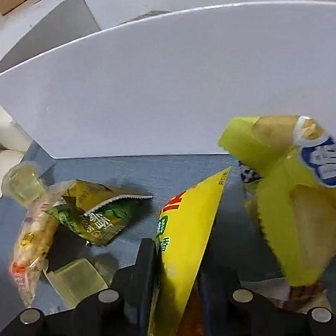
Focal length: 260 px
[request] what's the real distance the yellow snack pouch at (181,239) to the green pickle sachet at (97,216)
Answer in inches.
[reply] 3.5 in
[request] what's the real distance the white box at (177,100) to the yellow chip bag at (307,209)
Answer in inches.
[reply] 4.0 in
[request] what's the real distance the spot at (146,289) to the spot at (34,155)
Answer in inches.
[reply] 10.4 in
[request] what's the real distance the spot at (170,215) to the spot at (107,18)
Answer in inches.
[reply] 12.6 in
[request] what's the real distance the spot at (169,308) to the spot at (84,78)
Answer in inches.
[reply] 5.5 in
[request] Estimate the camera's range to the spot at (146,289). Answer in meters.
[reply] 0.079 m
